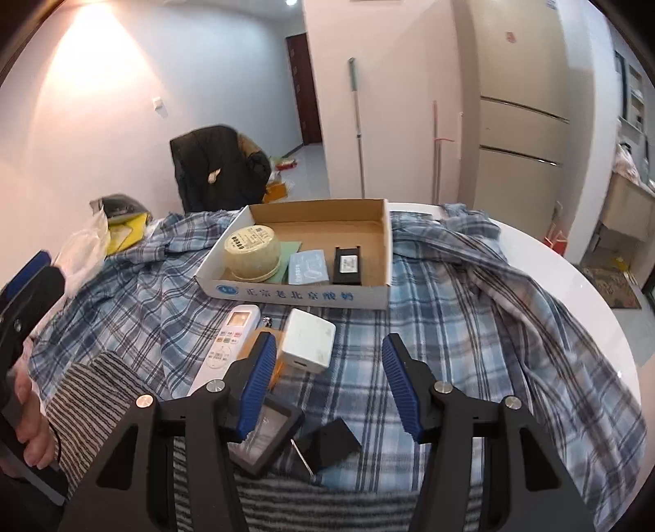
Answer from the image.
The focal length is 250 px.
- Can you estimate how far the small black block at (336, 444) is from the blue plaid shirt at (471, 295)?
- 8.6 inches
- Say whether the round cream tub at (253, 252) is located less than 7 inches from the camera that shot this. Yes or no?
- no
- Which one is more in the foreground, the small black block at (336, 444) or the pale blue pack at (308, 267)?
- the small black block
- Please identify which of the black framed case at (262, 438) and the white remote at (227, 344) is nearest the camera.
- the black framed case
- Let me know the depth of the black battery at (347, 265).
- 12.0 inches
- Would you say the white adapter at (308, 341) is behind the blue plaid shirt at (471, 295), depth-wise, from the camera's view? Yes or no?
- no
